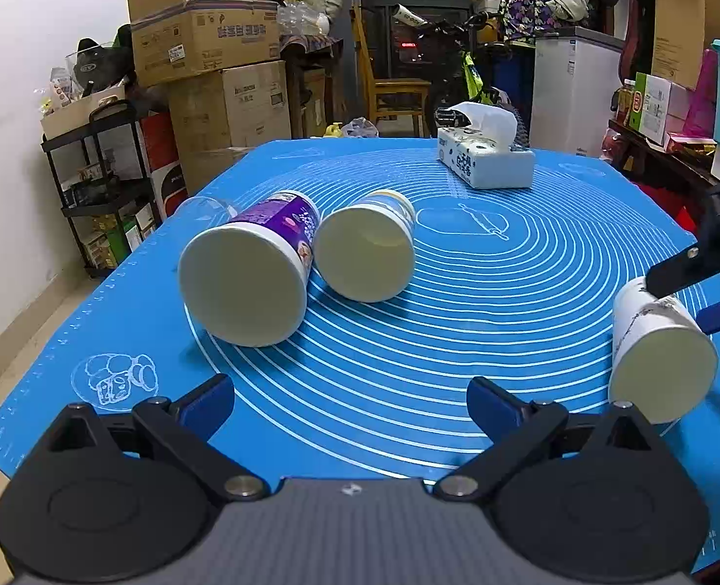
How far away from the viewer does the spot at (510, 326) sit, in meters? 0.233 meters.
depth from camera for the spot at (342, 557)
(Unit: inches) 1.7 inches.
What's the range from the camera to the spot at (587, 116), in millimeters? 1198 millimeters.
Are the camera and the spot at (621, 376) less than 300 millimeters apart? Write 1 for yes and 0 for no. 1
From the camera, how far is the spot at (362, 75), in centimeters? 191.0 centimeters.
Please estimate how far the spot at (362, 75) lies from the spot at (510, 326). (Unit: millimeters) 2131 millimeters.
